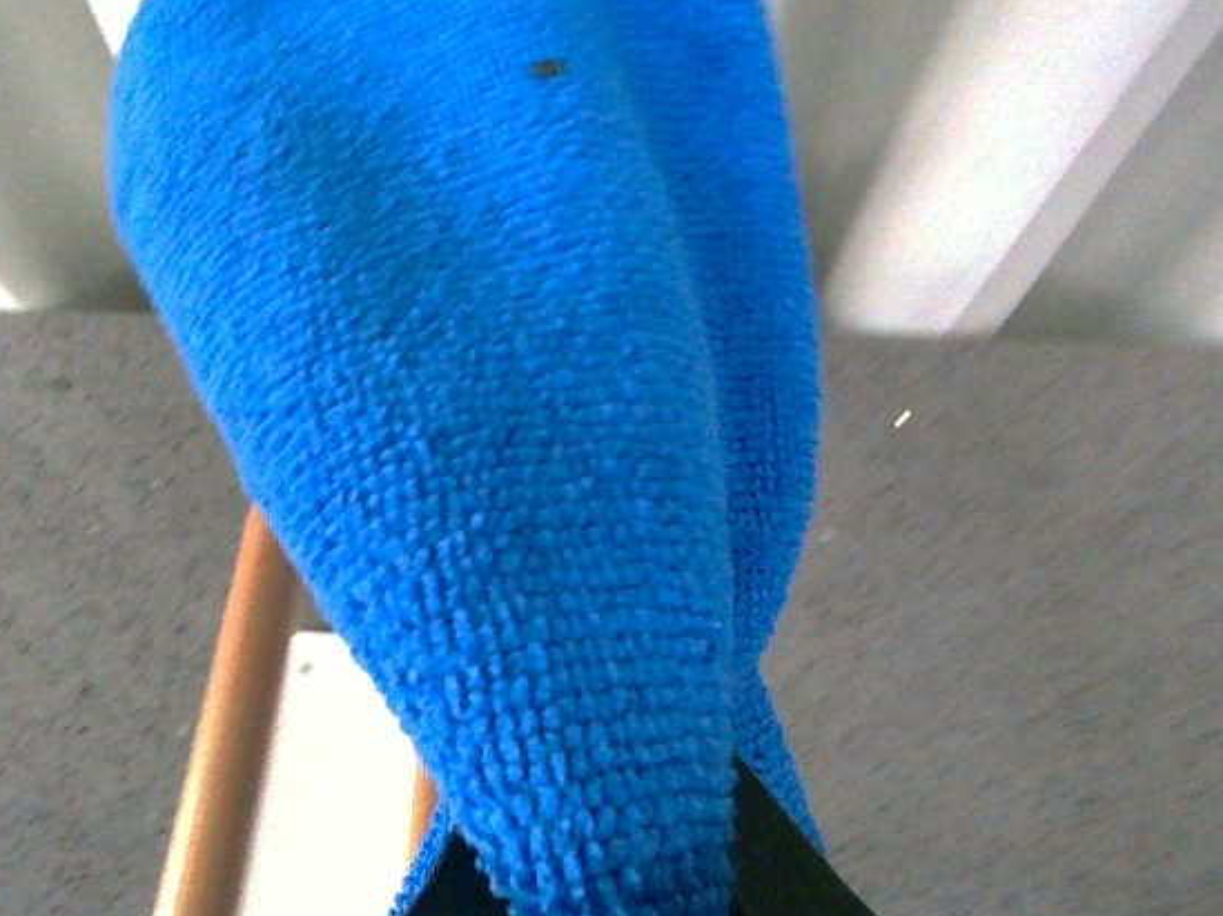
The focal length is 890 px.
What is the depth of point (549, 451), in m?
0.073
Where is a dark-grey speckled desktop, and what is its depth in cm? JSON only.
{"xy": [1003, 629], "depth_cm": 32.6}
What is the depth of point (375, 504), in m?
0.071
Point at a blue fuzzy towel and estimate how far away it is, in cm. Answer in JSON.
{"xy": [488, 406], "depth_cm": 7.5}
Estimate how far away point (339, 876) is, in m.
0.283
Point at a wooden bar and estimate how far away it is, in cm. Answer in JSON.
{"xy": [221, 783], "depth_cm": 15.6}
